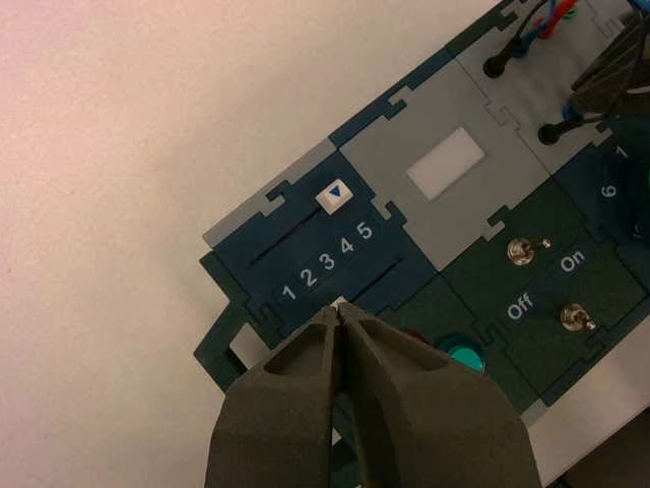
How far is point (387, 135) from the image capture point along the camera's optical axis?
0.280 m

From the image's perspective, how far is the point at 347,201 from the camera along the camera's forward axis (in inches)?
10.79

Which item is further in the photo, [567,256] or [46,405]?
[46,405]

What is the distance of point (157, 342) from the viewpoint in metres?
0.338

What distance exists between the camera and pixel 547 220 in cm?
28.8

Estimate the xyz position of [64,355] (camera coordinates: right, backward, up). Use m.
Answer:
(-0.201, -0.330, -0.086)

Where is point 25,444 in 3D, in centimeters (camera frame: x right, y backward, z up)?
(-22.8, -32.3, -15.3)

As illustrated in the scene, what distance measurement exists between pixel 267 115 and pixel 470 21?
19.8cm

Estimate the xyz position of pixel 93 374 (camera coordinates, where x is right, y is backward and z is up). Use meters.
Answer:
(-0.179, -0.331, -0.101)

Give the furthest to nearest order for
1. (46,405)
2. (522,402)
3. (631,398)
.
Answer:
(631,398) > (46,405) > (522,402)

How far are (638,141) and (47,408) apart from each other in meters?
0.465

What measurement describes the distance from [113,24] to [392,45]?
23.3 cm

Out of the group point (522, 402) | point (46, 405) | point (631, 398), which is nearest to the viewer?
point (522, 402)

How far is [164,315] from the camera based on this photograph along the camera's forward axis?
13.39 inches

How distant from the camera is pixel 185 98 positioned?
1.163 feet

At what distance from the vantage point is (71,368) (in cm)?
33.0

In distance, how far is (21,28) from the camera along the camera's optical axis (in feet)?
1.129

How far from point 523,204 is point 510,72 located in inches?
3.46

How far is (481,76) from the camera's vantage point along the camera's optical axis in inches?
11.41

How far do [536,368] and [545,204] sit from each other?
104 mm

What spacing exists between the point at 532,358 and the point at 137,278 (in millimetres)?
288

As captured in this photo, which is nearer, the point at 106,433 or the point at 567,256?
the point at 567,256

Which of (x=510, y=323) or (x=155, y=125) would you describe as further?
(x=155, y=125)
